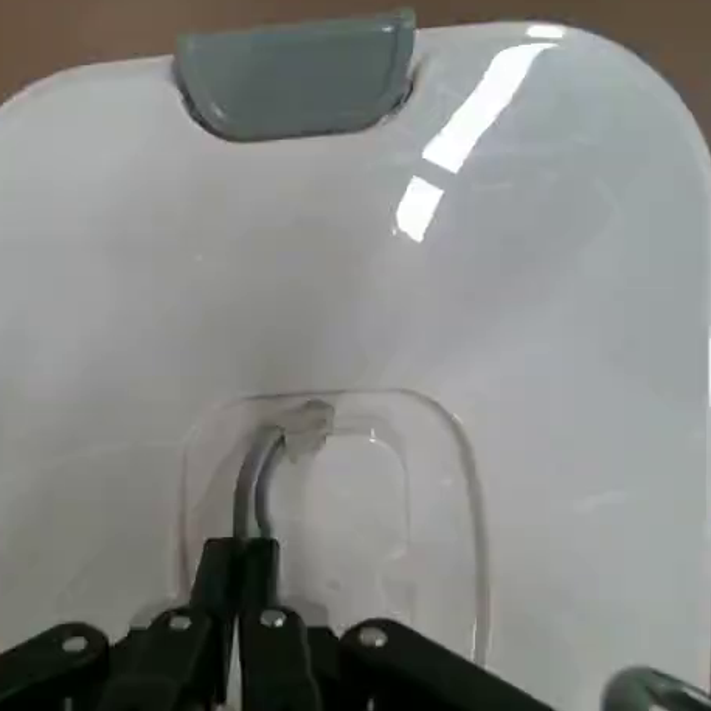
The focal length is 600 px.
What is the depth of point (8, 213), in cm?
16.7
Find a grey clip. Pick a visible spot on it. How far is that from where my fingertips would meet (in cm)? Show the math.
Where the fingertips would meet: pixel (245, 564), depth: about 15.6 cm
Grey clip: pixel (312, 78), depth: about 15.3 cm
Forward = object depth - fingertip depth = 15.3 - 15.6 = -0.3 cm
Right of the fingertips: about 1.7 cm
Down from the fingertips: about -12.5 cm
Total distance = sqrt(forward^2 + right^2 + down^2) = sqrt((-0.3)^2 + 1.7^2 + (-12.5)^2) = 12.6 cm
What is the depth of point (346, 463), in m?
0.180
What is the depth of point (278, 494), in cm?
18.1
